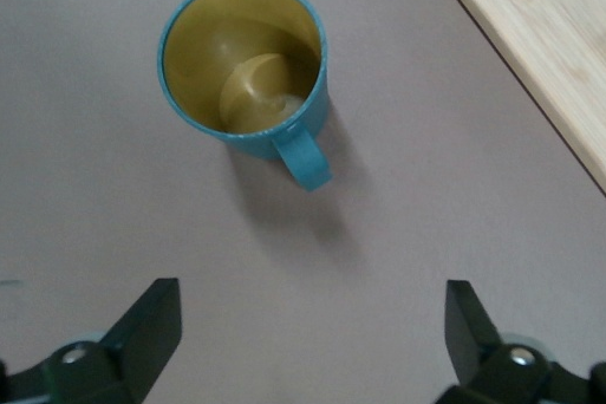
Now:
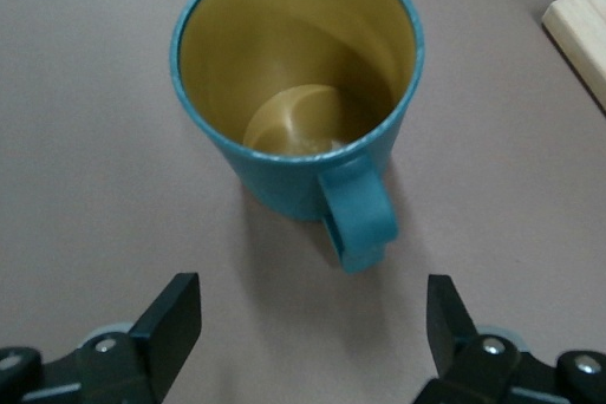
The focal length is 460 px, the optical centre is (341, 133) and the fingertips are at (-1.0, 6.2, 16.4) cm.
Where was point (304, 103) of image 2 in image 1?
[259, 71]
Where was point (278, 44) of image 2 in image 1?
[231, 35]
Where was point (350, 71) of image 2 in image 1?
[287, 42]
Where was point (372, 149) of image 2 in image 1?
[305, 116]
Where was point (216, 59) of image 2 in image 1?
[188, 63]
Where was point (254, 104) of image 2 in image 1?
[222, 80]
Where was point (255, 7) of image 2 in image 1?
[208, 19]
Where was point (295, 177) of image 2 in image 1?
[258, 141]
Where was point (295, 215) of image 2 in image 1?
[266, 156]
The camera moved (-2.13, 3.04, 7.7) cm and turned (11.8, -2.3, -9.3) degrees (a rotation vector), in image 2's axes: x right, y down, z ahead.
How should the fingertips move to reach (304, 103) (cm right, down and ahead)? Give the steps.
Same point in image 1: (259, 71)
Lens distortion: small
Without the rotation = (259, 71) rotated by (-11.8, 2.3, 9.3) degrees = (282, 155)
Disparity in y = 155 - 103 = 52 px
Pixels from centre = 155 - 133 = 22 px
Depth = (focal length * move down - pixels from centre * move ahead) / disparity = (460 * 3.04 - 22 * 7.7) / 52 = (1398.4 - 169.4) / 52 = 1229 / 52 = 23.6 cm
Right of the camera = (x - centre x) * depth / focal length = (304 - 341) * 23.6 / 460 = -1.9 cm
Down from the camera = (y - centre y) * depth / focal length = (103 - 133) * 23.6 / 460 = -1.5 cm
From the fingertips = (right, down, depth) - fingertips = (-1.9, -1.5, 23.6) - (-1.0, 6.2, 16.4) = (-0.9, -7.7, 7.2) cm
Would the fingertips close on that exact spot? no
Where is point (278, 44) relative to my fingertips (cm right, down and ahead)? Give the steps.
Same point in image 1: (231, 35)
Lens distortion: small
Without the rotation = (231, 35) rotated by (-11.8, 2.3, 9.3) degrees = (262, 117)
Disparity in y = 117 - 44 = 73 px
Pixels from centre = 117 - 133 = -16 px
Depth = (focal length * move down - pixels from centre * move ahead) / disparity = (460 * 3.04 - (-16) * 7.7) / 73 = (1398.4 - (-123.2)) / 73 = 1521.6 / 73 = 20.8 cm
Right of the camera = (x - centre x) * depth / focal length = (278 - 341) * 20.8 / 460 = -2.8 cm
Down from the camera = (y - centre y) * depth / focal length = (44 - 133) * 20.8 / 460 = -4.0 cm
From the fingertips = (right, down, depth) - fingertips = (-2.8, -4.0, 20.8) - (-1.0, 6.2, 16.4) = (-1.8, -10.2, 4.4) cm
Would the fingertips close on that exact spot? no
